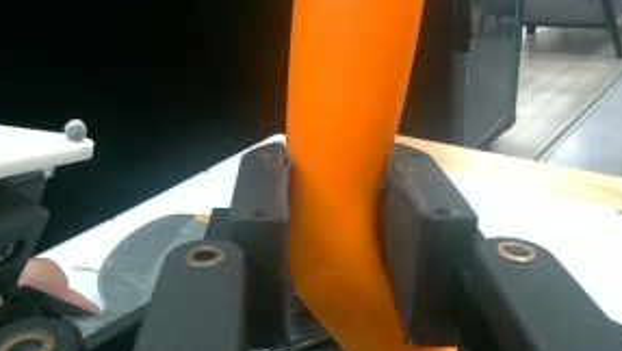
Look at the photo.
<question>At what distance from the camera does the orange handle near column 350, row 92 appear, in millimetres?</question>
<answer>86</answer>
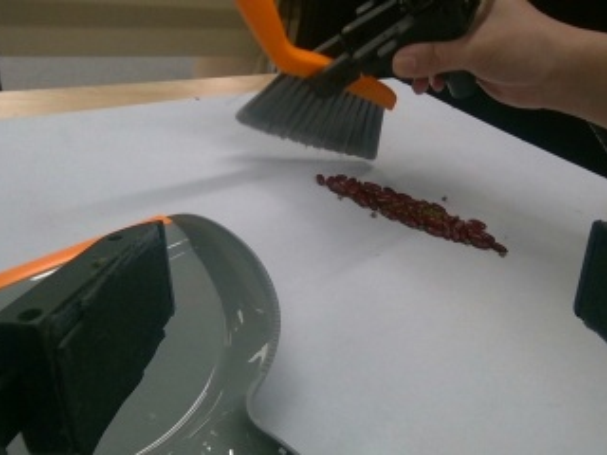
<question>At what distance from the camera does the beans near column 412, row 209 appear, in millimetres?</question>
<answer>360</answer>
